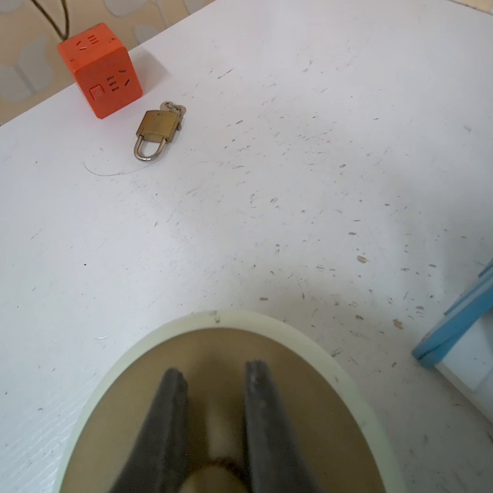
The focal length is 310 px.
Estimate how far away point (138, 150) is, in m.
0.311
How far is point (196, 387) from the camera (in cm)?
9.8
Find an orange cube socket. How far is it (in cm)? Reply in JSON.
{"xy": [92, 51], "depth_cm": 31.9}
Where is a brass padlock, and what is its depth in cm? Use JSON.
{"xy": [160, 123], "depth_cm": 31.8}
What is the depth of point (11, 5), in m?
0.379
